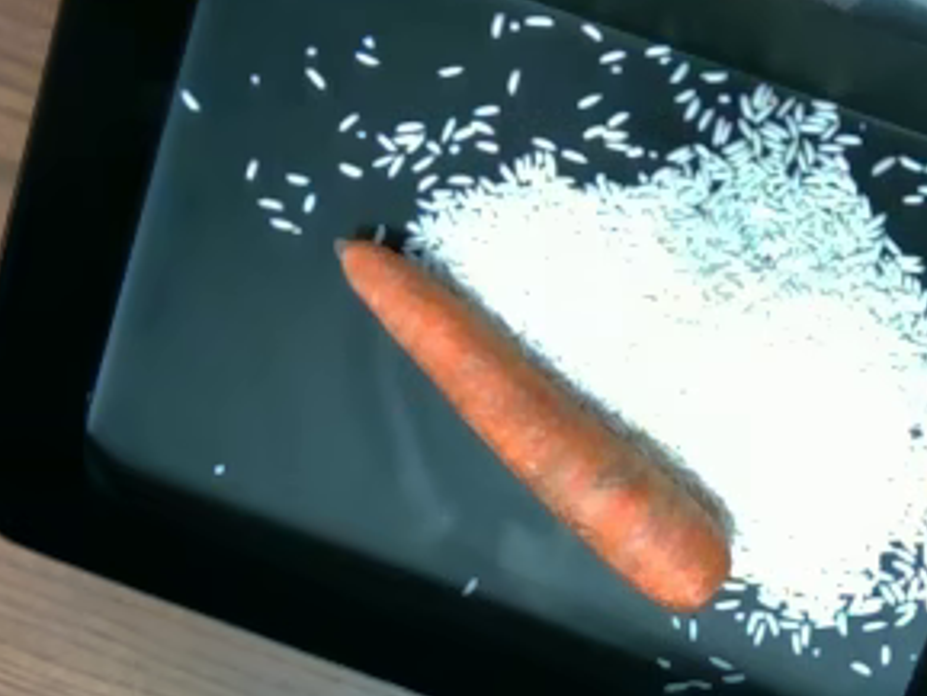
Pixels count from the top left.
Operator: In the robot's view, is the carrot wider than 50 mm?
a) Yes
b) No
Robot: b
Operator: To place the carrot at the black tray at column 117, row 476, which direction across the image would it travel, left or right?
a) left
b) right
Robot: a
